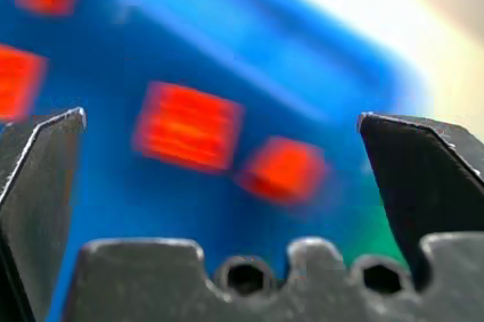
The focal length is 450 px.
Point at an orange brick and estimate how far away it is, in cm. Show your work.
Pixel: (188, 126)
Edges: (140, 115), (235, 140)
Span in the image = sqrt((235 - 140)^2 + (140 - 115)^2) = 98 px
Physical span ≈ 4.3 cm
Depth = focal length * physical span / span in the image = 450 * 4.3 / 98 = 19.7 cm
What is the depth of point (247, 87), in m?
0.207
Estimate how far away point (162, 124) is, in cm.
19.7
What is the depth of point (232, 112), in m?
0.202
